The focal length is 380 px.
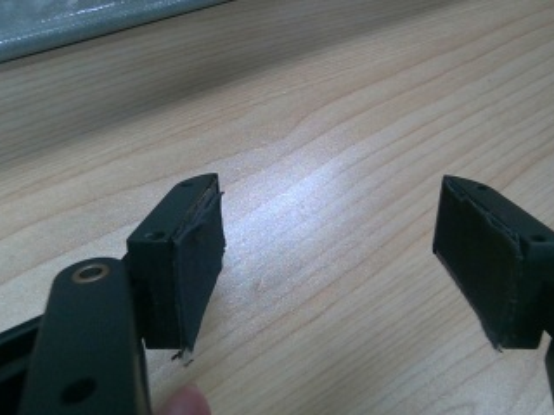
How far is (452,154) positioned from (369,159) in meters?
0.042

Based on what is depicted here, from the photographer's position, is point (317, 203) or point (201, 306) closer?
point (201, 306)

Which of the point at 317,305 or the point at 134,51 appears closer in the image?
the point at 317,305

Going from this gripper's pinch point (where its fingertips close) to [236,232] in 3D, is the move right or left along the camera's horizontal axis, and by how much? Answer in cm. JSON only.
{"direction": "left", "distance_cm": 2.8}

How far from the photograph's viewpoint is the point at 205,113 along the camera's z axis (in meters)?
0.156

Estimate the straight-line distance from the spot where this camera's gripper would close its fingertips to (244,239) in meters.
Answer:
0.042

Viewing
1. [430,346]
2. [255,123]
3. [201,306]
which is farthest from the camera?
[255,123]

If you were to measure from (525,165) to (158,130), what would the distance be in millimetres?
167

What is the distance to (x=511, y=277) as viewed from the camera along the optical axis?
0.069m

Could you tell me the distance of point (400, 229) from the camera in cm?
14.8

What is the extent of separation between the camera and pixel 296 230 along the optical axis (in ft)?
0.464

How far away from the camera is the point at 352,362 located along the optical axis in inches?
4.94

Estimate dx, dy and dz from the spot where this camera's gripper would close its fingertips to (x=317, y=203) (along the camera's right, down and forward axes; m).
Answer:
(0.003, 0.003, 0.040)

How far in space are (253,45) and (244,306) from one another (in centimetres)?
11.7

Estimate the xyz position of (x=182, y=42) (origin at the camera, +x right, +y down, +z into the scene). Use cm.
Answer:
(-4.1, -7.3, 16.8)

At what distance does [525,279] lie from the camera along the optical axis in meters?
0.067

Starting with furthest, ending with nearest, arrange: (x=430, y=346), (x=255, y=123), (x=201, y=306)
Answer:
(x=255, y=123) > (x=430, y=346) > (x=201, y=306)

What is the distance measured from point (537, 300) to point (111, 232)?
124mm

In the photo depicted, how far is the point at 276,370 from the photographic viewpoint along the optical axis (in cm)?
12.1

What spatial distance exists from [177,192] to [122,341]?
1.70 inches

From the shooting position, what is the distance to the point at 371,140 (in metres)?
0.163

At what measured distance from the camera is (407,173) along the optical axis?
0.521ft

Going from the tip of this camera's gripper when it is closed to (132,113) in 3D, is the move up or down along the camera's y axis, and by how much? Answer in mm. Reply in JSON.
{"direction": "up", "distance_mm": 32}

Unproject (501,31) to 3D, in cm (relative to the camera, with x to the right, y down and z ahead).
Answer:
(13.1, -10.3, 20.8)

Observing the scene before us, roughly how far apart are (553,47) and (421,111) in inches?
4.49

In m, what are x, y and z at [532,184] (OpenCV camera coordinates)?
(0.121, -0.011, 0.167)

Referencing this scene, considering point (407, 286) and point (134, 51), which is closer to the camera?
point (407, 286)
